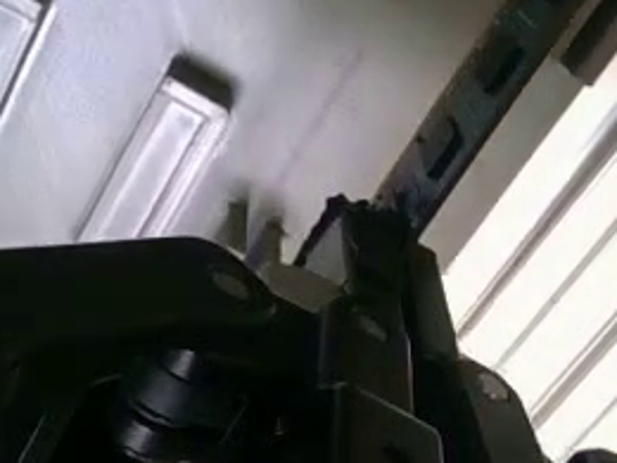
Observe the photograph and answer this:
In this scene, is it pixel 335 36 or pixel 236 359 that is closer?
pixel 236 359

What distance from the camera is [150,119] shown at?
0.742 ft

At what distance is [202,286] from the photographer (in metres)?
0.108

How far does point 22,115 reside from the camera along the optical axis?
0.230 meters

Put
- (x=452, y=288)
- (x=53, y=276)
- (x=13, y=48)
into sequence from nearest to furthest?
(x=53, y=276) < (x=13, y=48) < (x=452, y=288)

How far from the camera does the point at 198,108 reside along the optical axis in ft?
0.732

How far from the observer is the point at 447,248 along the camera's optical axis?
9.82 inches

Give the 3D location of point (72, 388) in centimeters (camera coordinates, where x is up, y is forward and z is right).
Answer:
(-1.6, 9.3, -2.3)

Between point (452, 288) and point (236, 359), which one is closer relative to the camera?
point (236, 359)

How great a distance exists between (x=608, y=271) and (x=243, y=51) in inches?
4.73

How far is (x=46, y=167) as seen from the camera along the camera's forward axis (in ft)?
0.775

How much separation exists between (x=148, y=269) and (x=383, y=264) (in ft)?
0.163

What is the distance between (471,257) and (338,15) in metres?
0.079

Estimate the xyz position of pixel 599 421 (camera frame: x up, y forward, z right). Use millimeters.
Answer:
(-59, 286, 91)

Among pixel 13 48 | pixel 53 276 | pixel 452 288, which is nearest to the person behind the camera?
pixel 53 276

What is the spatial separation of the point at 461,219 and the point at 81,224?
9.8 centimetres

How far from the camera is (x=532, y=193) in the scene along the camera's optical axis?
25.3 centimetres

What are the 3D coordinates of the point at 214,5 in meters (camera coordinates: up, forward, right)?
(0.052, 0.222, -0.021)

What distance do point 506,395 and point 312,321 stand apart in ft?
0.093

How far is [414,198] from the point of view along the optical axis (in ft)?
0.539

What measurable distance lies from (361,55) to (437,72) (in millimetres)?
19

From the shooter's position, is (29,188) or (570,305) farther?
(570,305)

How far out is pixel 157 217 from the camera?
0.237 metres
